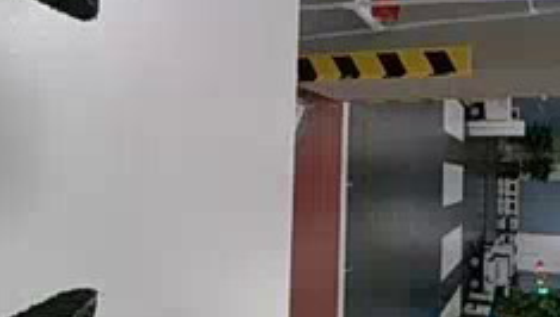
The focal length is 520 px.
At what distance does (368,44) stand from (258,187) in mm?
1737

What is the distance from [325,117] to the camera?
2846 mm

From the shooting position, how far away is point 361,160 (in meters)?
3.436

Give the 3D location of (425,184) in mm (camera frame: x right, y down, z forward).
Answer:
(1521, 271, 5315)

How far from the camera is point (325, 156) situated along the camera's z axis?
9.420 feet

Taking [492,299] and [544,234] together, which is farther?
[544,234]

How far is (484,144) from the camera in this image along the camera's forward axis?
10.738 metres

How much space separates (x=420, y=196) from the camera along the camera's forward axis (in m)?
5.159

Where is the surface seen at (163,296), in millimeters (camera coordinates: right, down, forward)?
(-69, 83, 314)

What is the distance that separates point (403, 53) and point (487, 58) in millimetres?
312

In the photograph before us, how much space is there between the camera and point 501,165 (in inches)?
532.51

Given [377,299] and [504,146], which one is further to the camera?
[504,146]

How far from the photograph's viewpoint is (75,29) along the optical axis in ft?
0.825

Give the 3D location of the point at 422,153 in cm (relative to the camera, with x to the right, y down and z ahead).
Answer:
(146.9, -5.1, 521.7)

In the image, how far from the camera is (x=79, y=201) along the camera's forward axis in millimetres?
256

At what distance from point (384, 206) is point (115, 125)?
12.524 ft

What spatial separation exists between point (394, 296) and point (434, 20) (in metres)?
2.950

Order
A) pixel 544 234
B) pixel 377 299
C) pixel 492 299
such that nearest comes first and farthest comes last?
1. pixel 377 299
2. pixel 492 299
3. pixel 544 234

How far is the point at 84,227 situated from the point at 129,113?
0.217ft

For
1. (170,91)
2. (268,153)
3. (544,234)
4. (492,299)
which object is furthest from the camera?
(544,234)

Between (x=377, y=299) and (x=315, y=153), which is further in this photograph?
(x=377, y=299)

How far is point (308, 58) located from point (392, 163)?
7.119ft

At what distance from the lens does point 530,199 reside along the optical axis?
13334 millimetres
